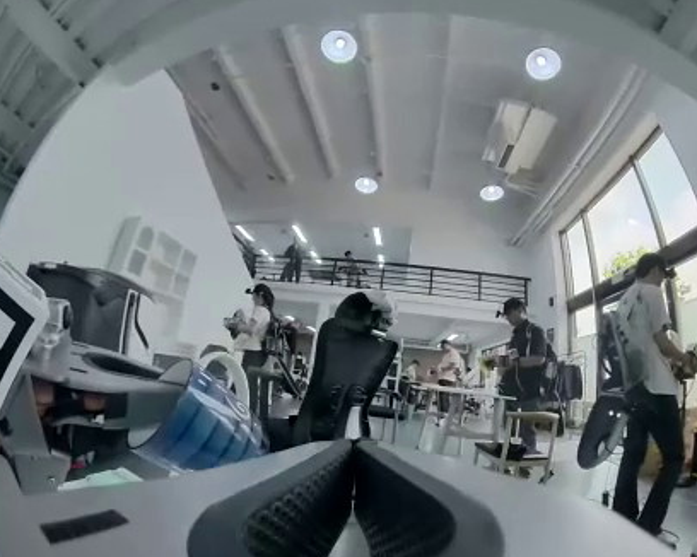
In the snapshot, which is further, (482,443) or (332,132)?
(332,132)

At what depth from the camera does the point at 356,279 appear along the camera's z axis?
6572 millimetres

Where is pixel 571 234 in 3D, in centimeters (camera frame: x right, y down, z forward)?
(499.3, -112.4, 467.0)

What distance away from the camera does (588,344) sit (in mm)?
3638

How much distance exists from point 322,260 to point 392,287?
1963 millimetres

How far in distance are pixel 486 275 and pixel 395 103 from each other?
454.8 centimetres

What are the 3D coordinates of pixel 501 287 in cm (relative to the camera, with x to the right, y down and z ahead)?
(387.4, 17.1, 590.3)

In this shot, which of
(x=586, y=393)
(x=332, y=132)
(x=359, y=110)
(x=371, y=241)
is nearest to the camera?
(x=586, y=393)

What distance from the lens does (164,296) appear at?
261.6cm

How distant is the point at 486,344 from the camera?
21.750 ft

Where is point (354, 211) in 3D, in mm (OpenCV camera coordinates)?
(154, -1819, 6854)

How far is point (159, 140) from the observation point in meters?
2.45

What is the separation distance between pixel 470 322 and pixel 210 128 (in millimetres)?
7870

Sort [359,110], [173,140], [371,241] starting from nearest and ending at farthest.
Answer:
[173,140] → [359,110] → [371,241]

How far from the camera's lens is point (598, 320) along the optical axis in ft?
11.27

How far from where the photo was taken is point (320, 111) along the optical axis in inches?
207.23

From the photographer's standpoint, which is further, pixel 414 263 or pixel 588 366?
pixel 414 263

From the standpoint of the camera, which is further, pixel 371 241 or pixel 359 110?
pixel 371 241

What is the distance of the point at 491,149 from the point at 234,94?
17.561 feet

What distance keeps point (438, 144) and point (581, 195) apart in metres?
3.17

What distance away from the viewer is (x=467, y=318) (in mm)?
5796

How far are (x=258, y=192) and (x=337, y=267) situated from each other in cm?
329.4

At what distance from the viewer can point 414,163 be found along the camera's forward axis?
615.8cm
